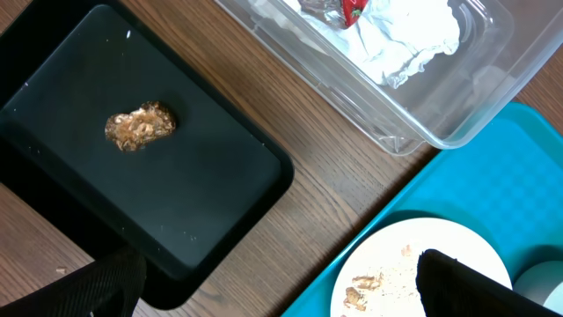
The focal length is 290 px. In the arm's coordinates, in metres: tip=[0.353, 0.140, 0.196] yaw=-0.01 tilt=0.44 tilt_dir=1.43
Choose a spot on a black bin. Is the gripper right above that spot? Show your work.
Black bin: pixel (202, 177)
Going straight down, the gripper lands at: (269, 187)
Offset right in the image ~ -0.070 m
Offset up in the image ~ 0.010 m
Image right, in the arm's axes = (cos(yaw), sin(yaw)) = (cos(-0.01), sin(-0.01)) = (1.000, -0.010)
Image up, in the arm's axes = (-sin(yaw), cos(yaw)) = (0.010, 1.000)
Move = offset right * image right + offset up * image up = -0.070 * (1.000, -0.010) + 0.010 * (0.010, 1.000) = (-0.070, 0.011) m
New position = tip + move = (0.353, 0.140) + (-0.070, 0.011) = (0.283, 0.151) m
Distance to move = sqrt((-0.070)**2 + 0.011**2) = 0.071 m
Lined up (within 0.02 m)? 0.071 >= 0.02, so no
